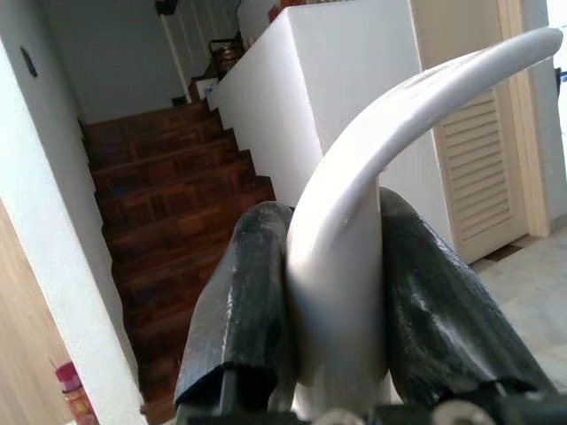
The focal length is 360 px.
### If I'm looking through this camera, how far away is the spot at pixel (327, 253)? No need to be exact.
0.06 meters

### What is the depth value of the spot at pixel (375, 347)? No need to be exact.
0.07 meters

### From where this photo was taken, how far away is the spot at pixel (350, 228)? No need to be exact.
0.06 meters

### At what distance from the camera does the spot at pixel (330, 258) appear? No need to be exact.
0.06 meters

### Say the depth of the spot at pixel (316, 341). No need to be exact.
0.07 meters

### How far back from the lens is the spot at pixel (78, 235)? No need to be exact.
1.08 meters

### Can you estimate how far the spot at pixel (375, 347) is from the spot at pixel (350, 228)? No need to be exact.
0.02 meters

### At what distance from the camera does the spot at pixel (350, 377) appear? No need to be exact.
0.07 meters

